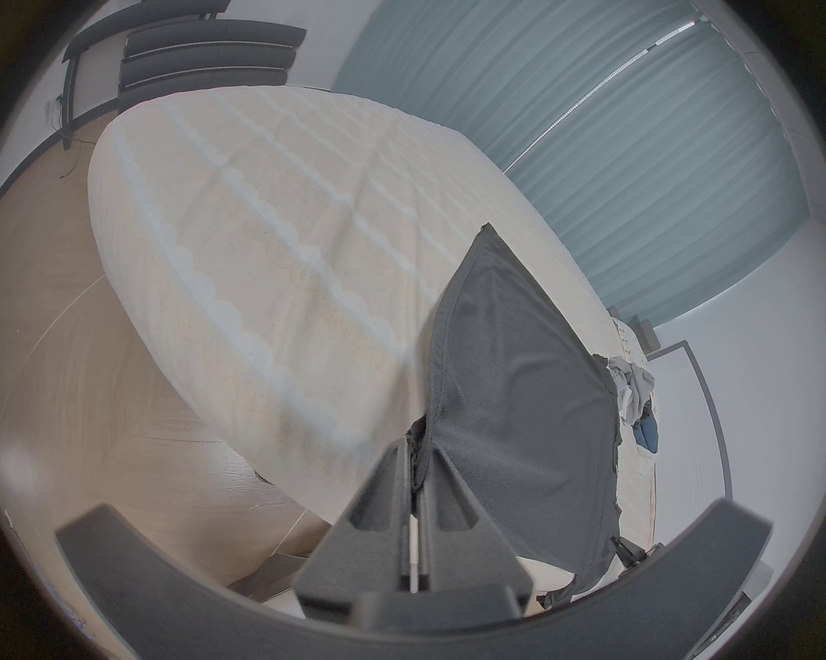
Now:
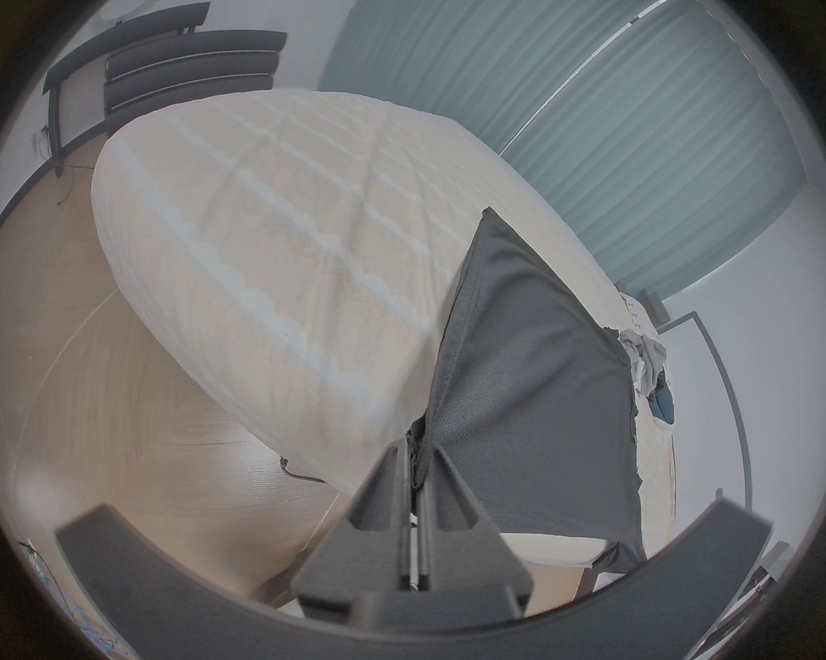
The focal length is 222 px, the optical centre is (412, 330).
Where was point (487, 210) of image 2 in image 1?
[485, 227]
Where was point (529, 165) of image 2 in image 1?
[532, 185]
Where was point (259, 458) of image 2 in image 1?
[232, 460]
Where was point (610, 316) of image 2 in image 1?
[600, 342]
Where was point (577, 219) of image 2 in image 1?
[575, 242]
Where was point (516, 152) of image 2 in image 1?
[520, 171]
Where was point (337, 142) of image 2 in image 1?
[336, 146]
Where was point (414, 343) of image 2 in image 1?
[388, 369]
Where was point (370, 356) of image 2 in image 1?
[339, 382]
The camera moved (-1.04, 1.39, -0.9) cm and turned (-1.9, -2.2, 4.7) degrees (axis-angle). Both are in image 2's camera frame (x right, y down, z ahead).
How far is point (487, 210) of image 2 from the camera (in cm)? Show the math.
Match in image 1: (485, 227)
Lens distortion: too large to triangulate
Depth ~ 35.5 cm
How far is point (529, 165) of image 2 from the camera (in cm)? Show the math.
Match in image 1: (532, 185)
Lens distortion: too large to triangulate
Depth ~ 116.8 cm
